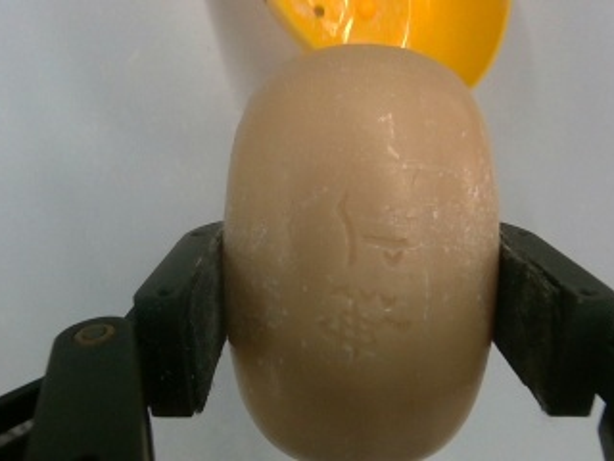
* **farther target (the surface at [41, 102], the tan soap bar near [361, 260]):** the surface at [41, 102]
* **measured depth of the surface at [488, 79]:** 172 mm
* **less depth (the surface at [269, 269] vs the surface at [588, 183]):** the surface at [269, 269]
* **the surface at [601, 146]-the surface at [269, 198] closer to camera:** the surface at [269, 198]
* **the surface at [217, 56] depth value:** 168 mm
